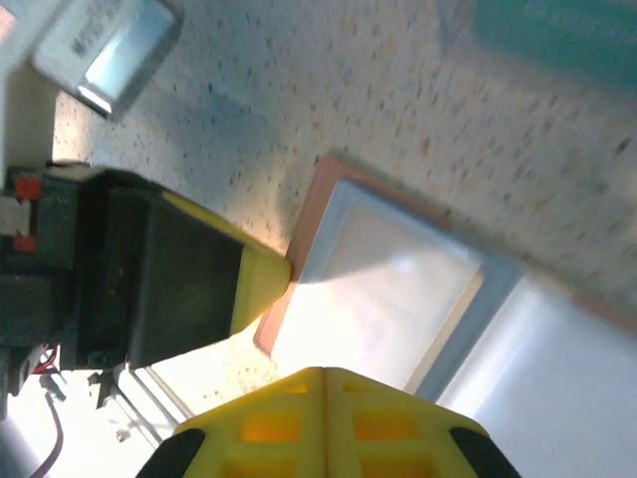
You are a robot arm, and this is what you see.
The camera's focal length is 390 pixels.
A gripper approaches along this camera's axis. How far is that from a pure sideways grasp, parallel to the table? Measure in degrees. 55°.
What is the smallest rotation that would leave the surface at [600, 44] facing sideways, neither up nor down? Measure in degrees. 89°.
